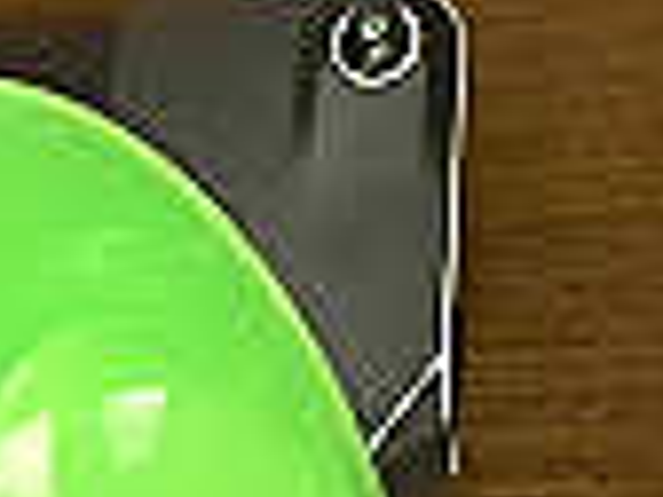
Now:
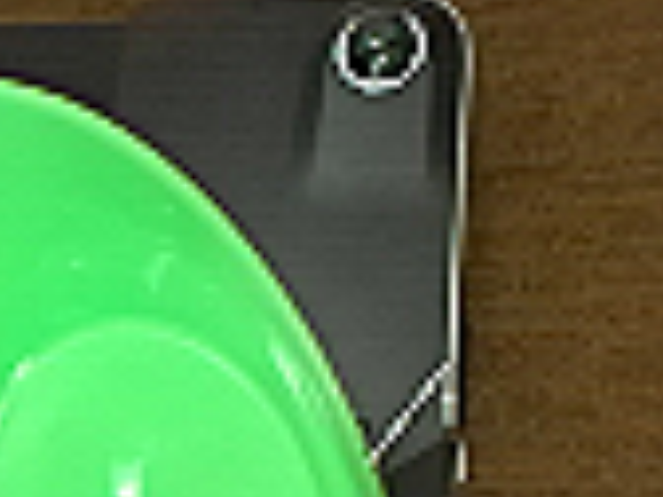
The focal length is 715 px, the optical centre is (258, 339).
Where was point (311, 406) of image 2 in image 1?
moved
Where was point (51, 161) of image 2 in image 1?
moved
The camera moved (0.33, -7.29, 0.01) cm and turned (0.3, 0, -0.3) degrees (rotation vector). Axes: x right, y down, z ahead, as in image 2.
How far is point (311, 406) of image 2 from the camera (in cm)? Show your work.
Same point in image 1: it moved, so can't triangulate
Depth by eye ≈ 11.8 cm
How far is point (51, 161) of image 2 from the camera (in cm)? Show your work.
Same point in image 1: it moved, so can't triangulate
Depth by eye ≈ 14.6 cm
